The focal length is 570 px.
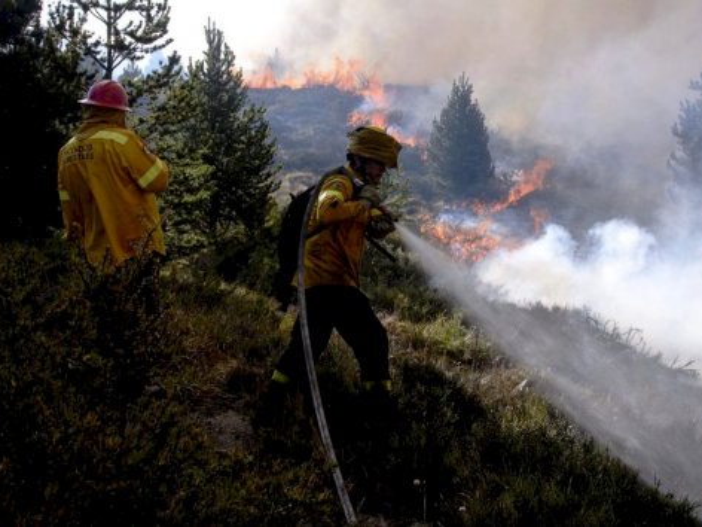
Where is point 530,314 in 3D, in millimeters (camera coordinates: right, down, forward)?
(3570, 1021, 11157)

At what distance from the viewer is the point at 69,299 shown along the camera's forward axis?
322 cm

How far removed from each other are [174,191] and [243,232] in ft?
9.30

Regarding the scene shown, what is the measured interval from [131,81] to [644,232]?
3895 cm

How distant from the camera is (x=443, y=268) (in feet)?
46.8

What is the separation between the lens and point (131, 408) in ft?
9.31

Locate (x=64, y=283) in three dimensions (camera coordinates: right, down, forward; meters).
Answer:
(-1.89, 0.13, 3.80)

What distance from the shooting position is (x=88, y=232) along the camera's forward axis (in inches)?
178

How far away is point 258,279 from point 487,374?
17.9 feet

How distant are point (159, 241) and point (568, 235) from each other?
146 ft

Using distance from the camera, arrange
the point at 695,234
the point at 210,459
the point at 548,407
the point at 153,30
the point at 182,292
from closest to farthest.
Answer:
the point at 210,459
the point at 548,407
the point at 182,292
the point at 153,30
the point at 695,234

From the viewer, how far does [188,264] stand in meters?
11.3

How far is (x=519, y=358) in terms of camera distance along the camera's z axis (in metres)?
8.26

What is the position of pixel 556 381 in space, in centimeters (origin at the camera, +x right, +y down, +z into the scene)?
(271, 155, 736)

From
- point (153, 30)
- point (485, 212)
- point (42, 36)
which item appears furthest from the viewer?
point (485, 212)

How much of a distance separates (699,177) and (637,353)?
3833 cm

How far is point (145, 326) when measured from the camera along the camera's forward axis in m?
3.31

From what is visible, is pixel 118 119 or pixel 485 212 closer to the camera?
pixel 118 119

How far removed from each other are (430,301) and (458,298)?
109cm

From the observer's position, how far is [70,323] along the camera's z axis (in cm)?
312

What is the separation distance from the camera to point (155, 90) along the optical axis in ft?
38.1

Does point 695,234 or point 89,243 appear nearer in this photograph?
point 89,243

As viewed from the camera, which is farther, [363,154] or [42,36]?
[42,36]
